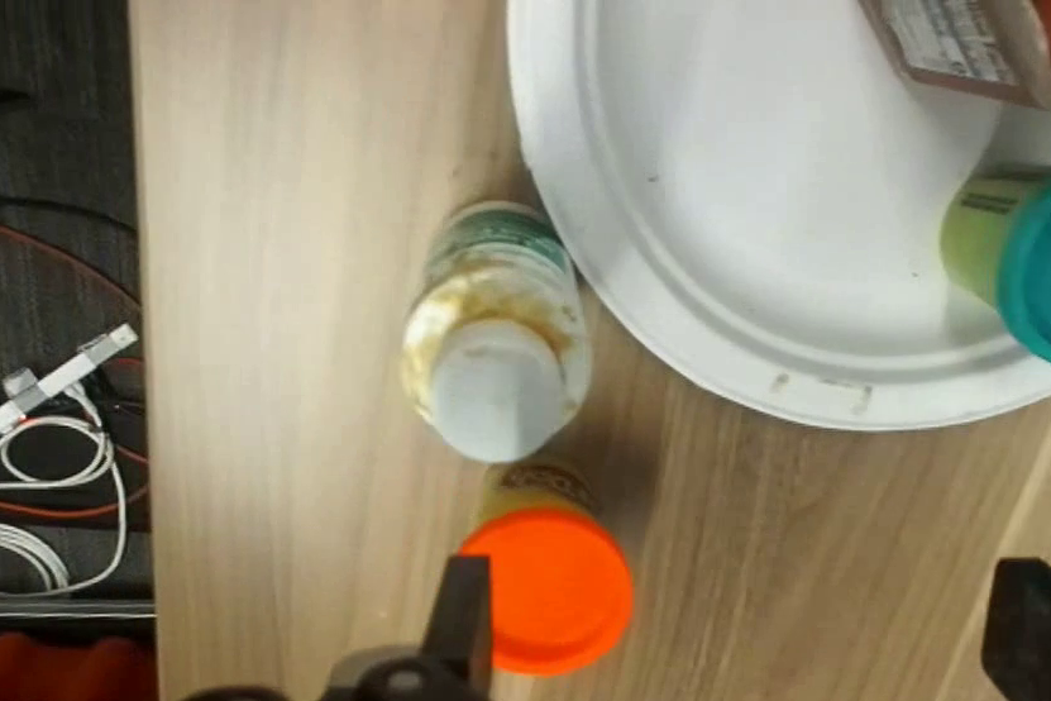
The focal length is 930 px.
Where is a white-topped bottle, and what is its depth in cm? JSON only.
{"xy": [493, 343], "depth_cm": 17.7}
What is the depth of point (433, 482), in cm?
29.6
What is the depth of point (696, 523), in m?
0.309
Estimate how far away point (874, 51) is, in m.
0.245
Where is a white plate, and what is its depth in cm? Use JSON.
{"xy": [751, 166], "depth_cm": 25.6}
